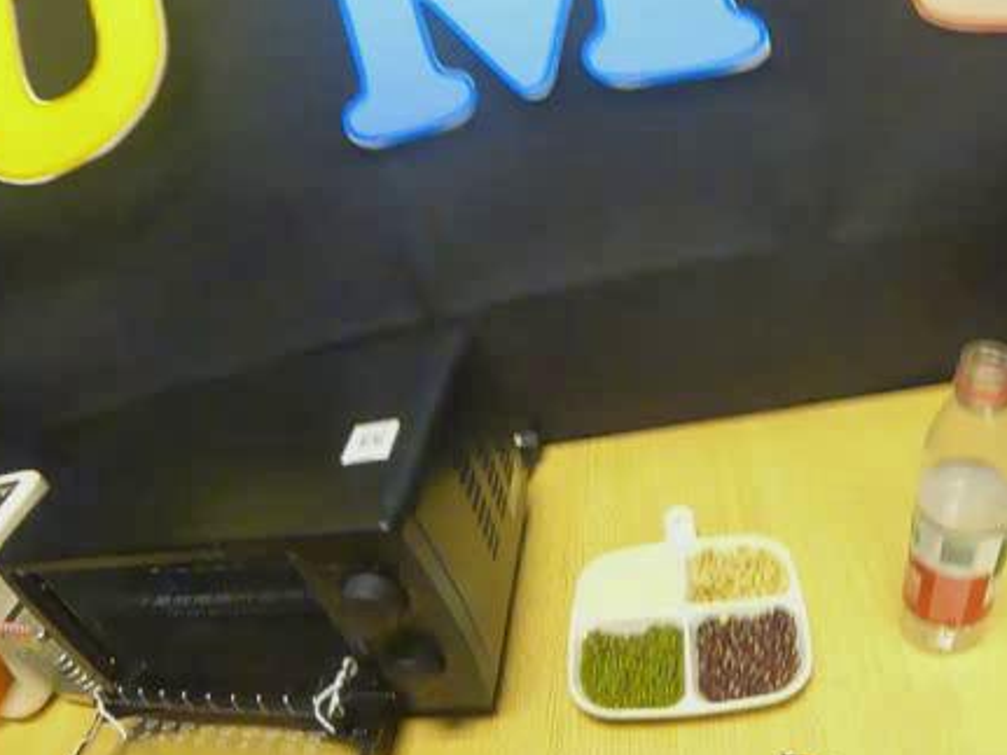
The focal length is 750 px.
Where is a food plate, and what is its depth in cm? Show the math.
Position in the image: (632, 585)
Edges: (571, 626), (803, 597)
Size in pixels = √((803 - 571)² + (626 - 597)²) = 234 px
Physical size ≈ 15.7 cm
Depth = focal length · physical size / size in pixels = 750 · 15.7 / 234 = 50.3 cm
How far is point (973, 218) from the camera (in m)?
0.540
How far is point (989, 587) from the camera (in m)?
0.373
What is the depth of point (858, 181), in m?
0.534
